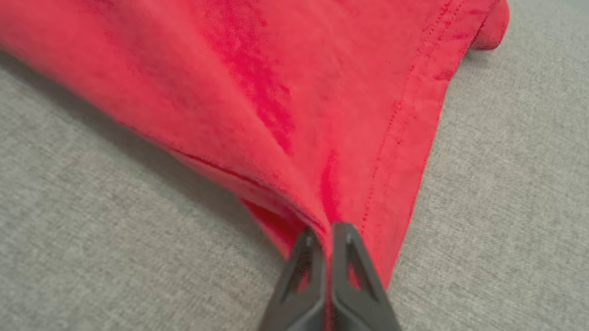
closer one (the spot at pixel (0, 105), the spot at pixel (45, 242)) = spot at pixel (45, 242)
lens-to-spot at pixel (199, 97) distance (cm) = 12.9
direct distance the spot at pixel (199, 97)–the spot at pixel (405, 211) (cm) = 7.1
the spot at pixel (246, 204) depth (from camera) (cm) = 12.8
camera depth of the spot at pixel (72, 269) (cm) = 11.1
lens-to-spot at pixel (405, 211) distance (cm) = 13.3
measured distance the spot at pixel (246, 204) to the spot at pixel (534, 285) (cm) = 9.6
